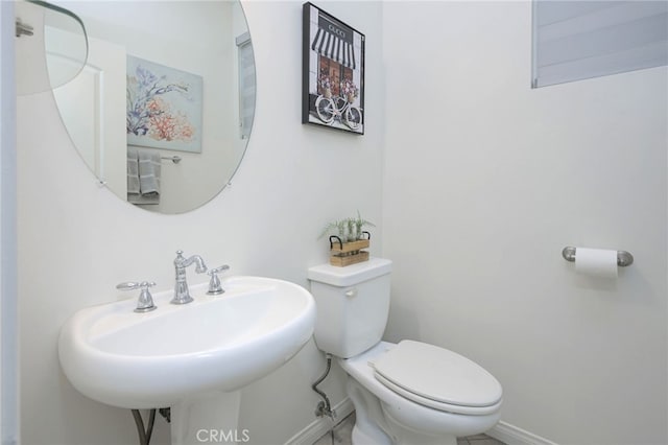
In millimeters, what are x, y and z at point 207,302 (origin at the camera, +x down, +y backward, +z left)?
(225, -939, 357)

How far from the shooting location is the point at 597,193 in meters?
1.25

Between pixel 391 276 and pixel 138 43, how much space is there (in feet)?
4.82

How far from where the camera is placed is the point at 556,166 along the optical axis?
1.32 metres

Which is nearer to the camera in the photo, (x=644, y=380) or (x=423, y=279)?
(x=644, y=380)

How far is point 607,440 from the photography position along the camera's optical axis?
1261 mm

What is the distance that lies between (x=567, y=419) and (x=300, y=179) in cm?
144

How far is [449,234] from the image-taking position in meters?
1.61

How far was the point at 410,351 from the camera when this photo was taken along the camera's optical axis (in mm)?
1332

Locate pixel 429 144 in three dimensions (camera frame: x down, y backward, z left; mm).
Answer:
(-382, -1642, -470)

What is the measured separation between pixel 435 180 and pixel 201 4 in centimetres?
119

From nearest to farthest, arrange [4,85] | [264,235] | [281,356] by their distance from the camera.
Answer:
[4,85]
[281,356]
[264,235]

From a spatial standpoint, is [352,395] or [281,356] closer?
[281,356]

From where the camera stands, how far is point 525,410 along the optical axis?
143 centimetres

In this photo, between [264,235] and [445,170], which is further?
[445,170]

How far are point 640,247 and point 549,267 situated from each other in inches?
11.4

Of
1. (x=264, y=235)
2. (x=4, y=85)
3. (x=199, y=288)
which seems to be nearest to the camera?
(x=4, y=85)

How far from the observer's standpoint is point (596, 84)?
1.24m

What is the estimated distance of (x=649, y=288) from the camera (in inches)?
46.1

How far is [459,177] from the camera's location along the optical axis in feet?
5.12

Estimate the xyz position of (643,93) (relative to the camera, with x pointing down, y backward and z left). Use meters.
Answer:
(-0.45, -1.16, -1.08)

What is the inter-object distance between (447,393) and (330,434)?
2.40 ft

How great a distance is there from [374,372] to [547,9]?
1577 mm
